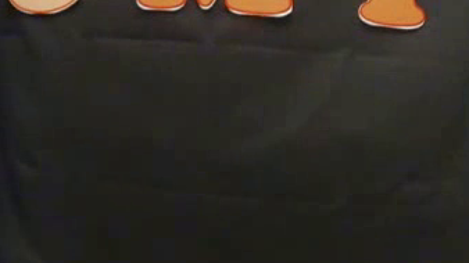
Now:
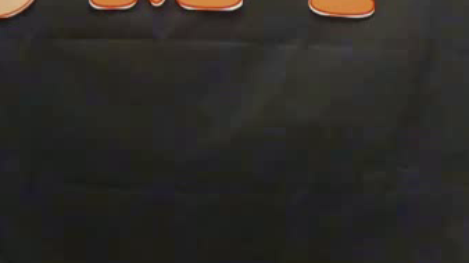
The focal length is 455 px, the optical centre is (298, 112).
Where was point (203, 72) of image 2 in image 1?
[250, 78]
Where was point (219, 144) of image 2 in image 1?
[263, 151]
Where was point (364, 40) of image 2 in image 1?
[412, 52]
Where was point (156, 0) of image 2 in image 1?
[204, 3]
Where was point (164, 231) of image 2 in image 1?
[201, 233]
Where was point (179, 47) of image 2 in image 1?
[226, 52]
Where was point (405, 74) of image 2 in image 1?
[452, 87]
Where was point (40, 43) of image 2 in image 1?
[86, 41]
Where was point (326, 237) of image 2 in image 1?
[362, 246]
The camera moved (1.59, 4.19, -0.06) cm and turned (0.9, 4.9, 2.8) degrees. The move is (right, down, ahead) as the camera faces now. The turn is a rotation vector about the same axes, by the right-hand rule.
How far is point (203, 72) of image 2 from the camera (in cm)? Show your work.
Match in image 1: (250, 78)
Lens distortion: too large to triangulate
Depth by eye ≈ 106.7 cm
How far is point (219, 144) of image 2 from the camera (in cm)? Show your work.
Match in image 1: (263, 151)
Lens distortion: too large to triangulate
Depth by eye ≈ 107.9 cm
